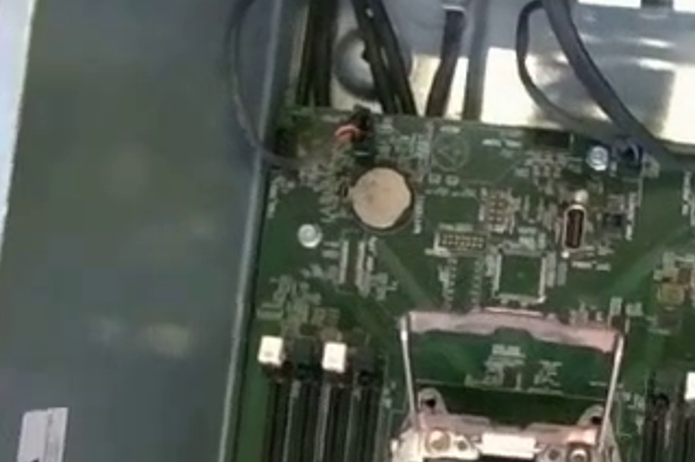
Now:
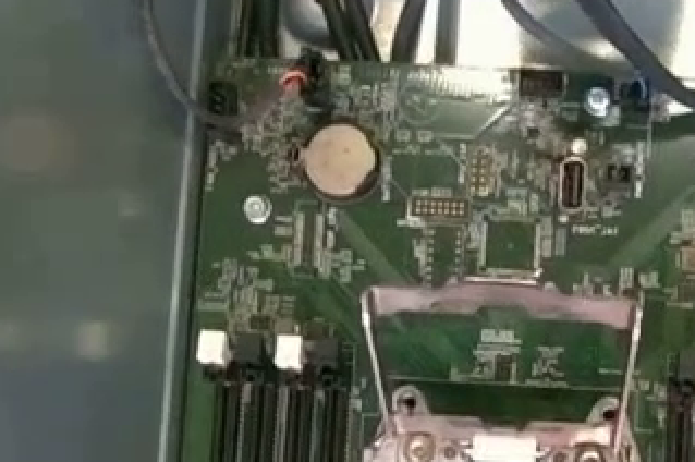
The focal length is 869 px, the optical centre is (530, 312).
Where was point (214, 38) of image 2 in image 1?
[279, 89]
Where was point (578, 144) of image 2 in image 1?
[580, 194]
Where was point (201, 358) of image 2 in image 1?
[261, 358]
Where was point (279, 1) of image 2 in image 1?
[332, 56]
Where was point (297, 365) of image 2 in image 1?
[340, 367]
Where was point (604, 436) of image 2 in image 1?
[591, 437]
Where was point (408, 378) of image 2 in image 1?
[430, 381]
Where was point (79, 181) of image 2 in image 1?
[179, 216]
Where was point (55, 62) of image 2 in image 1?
[169, 123]
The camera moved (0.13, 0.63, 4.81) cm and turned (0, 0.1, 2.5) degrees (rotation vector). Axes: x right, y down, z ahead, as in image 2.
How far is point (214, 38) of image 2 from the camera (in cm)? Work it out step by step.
Same point in image 1: (279, 89)
Lens distortion: small
With the camera's turn undone = (279, 89) rotated by (0, -0.1, -2.5) degrees = (268, 100)
Disparity in y = 100 - 38 = 62 px
Pixels from centre = 100 - 312 = -212 px
Depth = (focal length · move down - pixels from centre · move ahead) / disparity = (869 · 0.63 - (-212) · 4.81) / 62 = (547.47 - (-1019.72)) / 62 = 1567.19 / 62 = 25.3 cm
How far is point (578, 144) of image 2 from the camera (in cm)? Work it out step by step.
Same point in image 1: (580, 194)
Lens distortion: small
With the camera's turn undone = (580, 194) rotated by (0, -0.1, -2.5) degrees = (573, 192)
Disparity in y = 192 - 144 = 48 px
Pixels from centre = 192 - 312 = -120 px
Depth = (focal length · move down - pixels from centre · move ahead) / disparity = (869 · 0.63 - (-120) · 4.81) / 48 = (547.47 - (-577.2)) / 48 = 1124.67 / 48 = 23.4 cm
